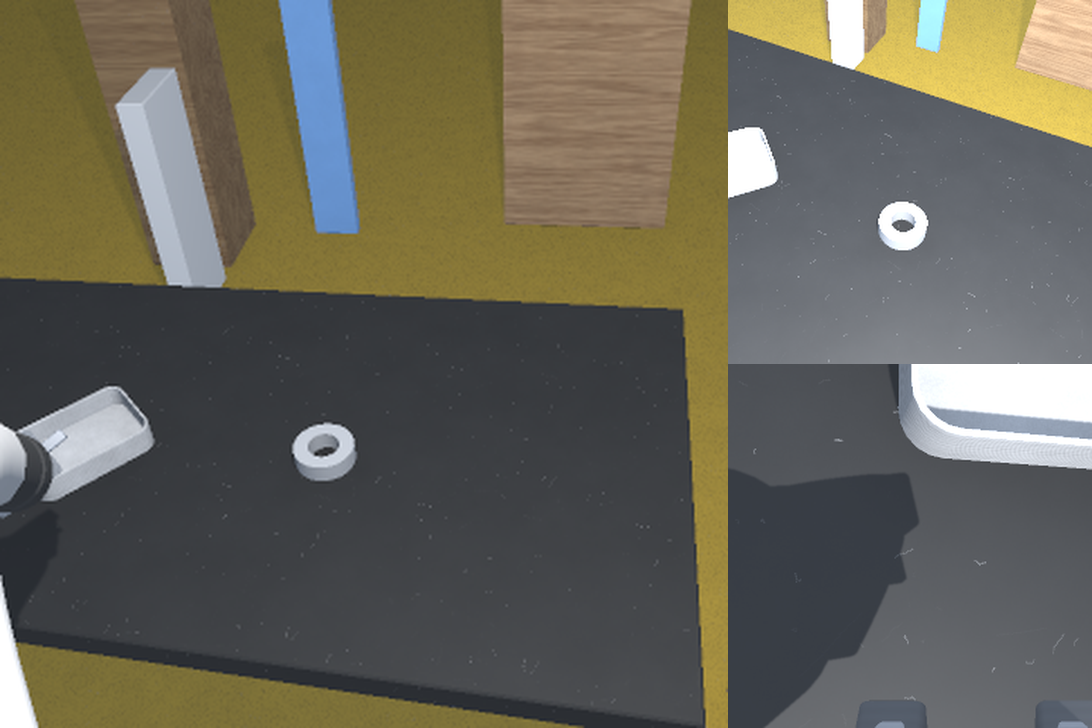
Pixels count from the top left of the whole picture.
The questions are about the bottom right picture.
depth at the spot at pixel (818, 440) (centimeters)	21.6
sensor-to-spot at pixel (906, 466) distance (centimeters)	22.0
the spot at pixel (974, 628) z distance from camera (centimeters)	21.7
the spot at pixel (983, 428) z distance from camera (centimeters)	22.3
lens-to-spot at pixel (775, 717) distance (centimeters)	20.3
direct distance the spot at pixel (781, 611)–the spot at pixel (775, 717) (centimeters)	3.4
measured distance the spot at pixel (906, 466) to the spot at pixel (983, 428) (centimeters)	3.1
